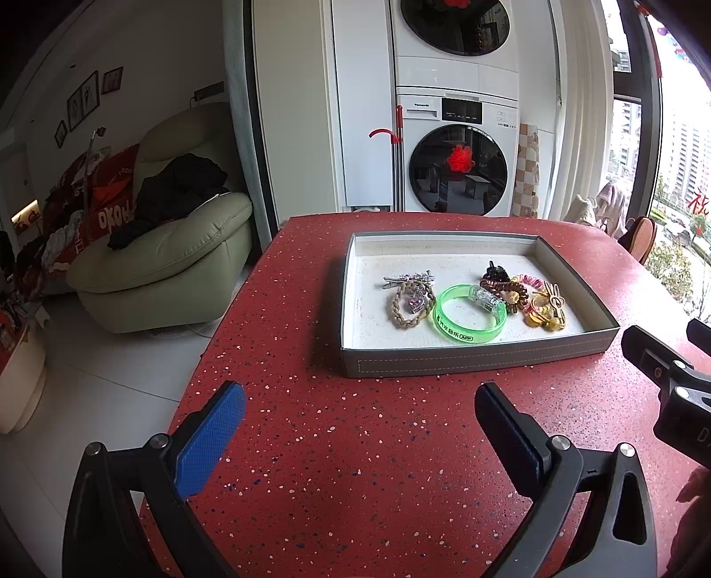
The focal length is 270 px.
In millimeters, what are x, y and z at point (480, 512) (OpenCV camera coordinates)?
(79, 135, 126)

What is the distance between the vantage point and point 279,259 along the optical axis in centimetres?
40.2

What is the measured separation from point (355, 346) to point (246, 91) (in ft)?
3.425

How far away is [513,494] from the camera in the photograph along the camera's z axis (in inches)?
5.16

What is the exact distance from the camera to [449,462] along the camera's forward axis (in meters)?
0.160

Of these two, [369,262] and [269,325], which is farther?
[369,262]

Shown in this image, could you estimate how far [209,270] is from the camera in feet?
2.739

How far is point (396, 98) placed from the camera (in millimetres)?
955

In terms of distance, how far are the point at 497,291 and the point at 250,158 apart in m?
1.021

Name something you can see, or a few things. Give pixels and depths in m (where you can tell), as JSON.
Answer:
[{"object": "silver clip", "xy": [411, 298], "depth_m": 0.287}, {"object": "green bangle", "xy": [469, 314]}, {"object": "cream sofa", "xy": [169, 262], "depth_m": 0.771}, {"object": "grey tray", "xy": [480, 358], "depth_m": 0.205}, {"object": "brown coil hair tie", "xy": [507, 291]}]

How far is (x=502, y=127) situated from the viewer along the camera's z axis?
3.138 feet

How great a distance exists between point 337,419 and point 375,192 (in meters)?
1.258

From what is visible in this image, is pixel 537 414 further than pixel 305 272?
No

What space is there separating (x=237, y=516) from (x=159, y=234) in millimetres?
1009

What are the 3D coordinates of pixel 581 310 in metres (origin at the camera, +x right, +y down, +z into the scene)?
(0.274, 0.007, 0.255)

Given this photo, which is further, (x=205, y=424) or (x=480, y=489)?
(x=480, y=489)

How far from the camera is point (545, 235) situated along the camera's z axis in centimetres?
43.0

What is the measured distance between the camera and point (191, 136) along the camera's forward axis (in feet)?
3.412
